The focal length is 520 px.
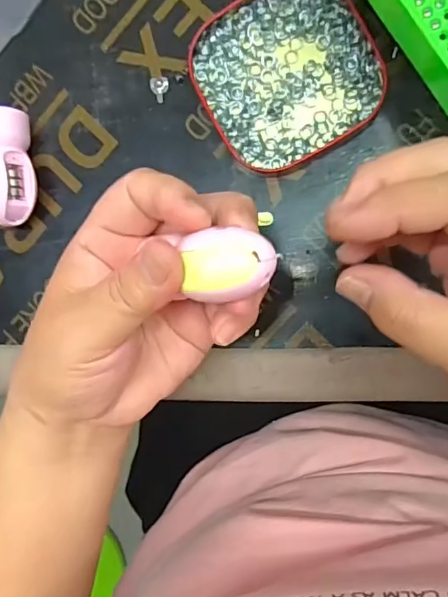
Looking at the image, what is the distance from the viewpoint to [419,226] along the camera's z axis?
0.612ft

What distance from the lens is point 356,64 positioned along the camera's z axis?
303 millimetres

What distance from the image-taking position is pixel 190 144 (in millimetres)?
326

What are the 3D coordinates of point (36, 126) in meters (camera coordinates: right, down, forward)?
(-0.119, -0.109, 0.339)

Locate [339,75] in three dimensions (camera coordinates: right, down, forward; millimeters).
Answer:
(68, -131, 308)

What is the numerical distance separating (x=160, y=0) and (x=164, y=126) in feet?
0.25

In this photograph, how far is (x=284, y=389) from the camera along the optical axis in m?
0.30

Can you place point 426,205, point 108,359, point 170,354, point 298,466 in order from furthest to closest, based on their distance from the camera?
point 298,466, point 170,354, point 108,359, point 426,205

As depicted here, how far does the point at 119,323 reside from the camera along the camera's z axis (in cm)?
21.0

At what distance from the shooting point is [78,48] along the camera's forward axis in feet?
1.10

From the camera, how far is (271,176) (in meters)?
0.32

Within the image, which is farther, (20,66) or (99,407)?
(20,66)

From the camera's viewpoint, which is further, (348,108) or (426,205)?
(348,108)

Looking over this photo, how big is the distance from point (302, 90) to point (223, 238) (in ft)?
0.51

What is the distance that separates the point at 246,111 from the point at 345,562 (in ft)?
0.84

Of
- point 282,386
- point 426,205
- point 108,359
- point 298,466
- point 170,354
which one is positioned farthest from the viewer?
point 298,466

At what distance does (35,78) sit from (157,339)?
0.663 feet

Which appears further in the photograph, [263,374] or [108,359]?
[263,374]

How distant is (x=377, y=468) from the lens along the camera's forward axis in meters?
0.33

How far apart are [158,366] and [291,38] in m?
0.21

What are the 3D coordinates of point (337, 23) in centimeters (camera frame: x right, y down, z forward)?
(6.6, -16.0, 30.6)

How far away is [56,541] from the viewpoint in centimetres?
27.4

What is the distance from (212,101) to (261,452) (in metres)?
0.24
